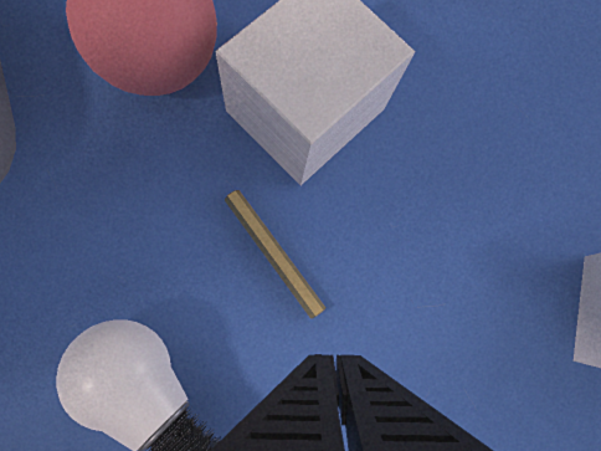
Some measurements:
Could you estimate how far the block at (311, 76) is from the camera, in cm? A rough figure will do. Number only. 18
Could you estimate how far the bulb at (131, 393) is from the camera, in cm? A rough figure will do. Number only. 17
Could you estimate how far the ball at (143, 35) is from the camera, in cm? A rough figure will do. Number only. 18
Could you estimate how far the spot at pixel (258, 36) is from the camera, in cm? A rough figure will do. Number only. 18
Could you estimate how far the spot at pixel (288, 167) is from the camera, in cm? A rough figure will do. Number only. 22
